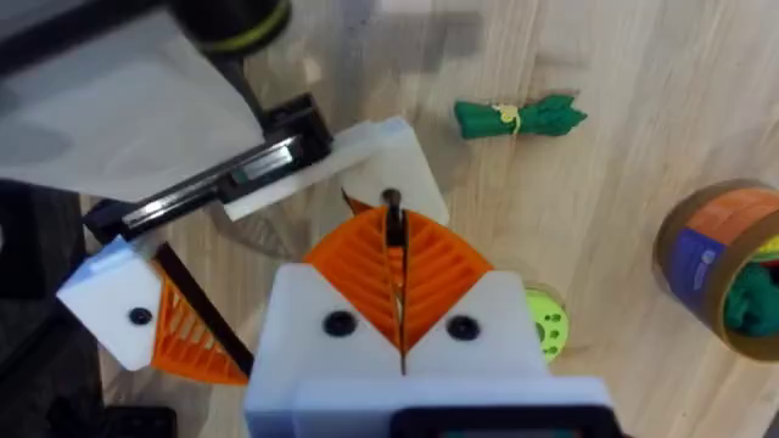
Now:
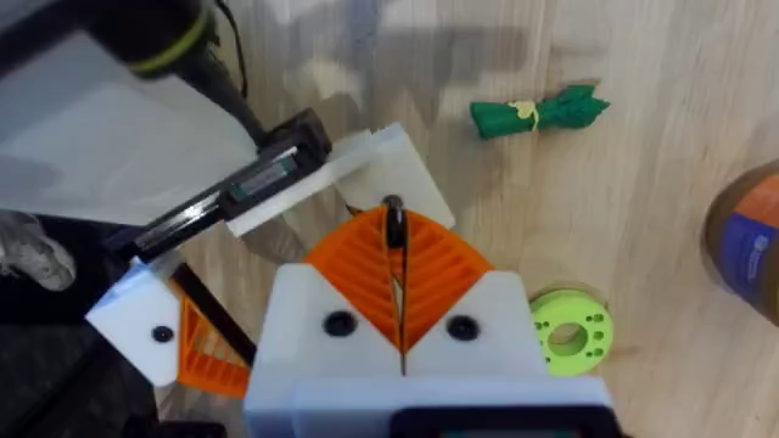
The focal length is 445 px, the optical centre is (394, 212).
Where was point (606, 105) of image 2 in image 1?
[583, 116]
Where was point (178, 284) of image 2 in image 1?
[160, 265]
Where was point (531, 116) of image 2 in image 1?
[513, 120]
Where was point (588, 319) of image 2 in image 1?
[546, 318]
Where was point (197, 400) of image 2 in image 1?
[149, 382]
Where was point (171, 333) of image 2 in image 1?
[149, 316]
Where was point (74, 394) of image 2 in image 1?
[22, 374]
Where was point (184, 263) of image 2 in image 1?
[165, 243]
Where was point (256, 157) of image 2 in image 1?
[262, 140]
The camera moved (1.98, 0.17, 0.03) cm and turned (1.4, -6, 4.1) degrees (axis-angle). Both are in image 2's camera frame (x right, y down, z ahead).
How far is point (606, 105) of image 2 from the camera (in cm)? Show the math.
Match in image 1: (583, 116)
Lens distortion: small
Corrected for the turn = (583, 116) rotated by (-1.4, 6, -4.1) degrees = (632, 107)
Parallax in x = 632 - 606 = 26 px
Pixels from centre = 632 - 394 = 238 px
Depth = (focal length * move right - pixels from centre * move ahead) / parallax = (445 * 1.98 - 238 * 0.03) / 26 = (881.1 - 7.14) / 26 = 873.96 / 26 = 33.6 cm
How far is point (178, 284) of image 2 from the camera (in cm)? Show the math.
Match in image 1: (160, 265)
Lens distortion: small
Corrected for the turn = (160, 265) rotated by (-1.4, 6, -4.1) degrees = (220, 288)
Parallax in x = 220 - 178 = 42 px
Pixels from centre = 220 - 394 = -174 px
Depth = (focal length * move right - pixels from centre * move ahead) / parallax = (445 * 1.98 - (-174) * 0.03) / 42 = (881.1 - (-5.22)) / 42 = 886.32 / 42 = 21.1 cm
